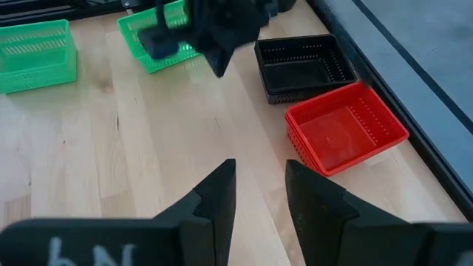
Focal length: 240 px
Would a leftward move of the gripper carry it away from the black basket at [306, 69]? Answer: Yes
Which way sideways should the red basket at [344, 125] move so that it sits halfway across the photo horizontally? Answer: left
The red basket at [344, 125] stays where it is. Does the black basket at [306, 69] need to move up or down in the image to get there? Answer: down
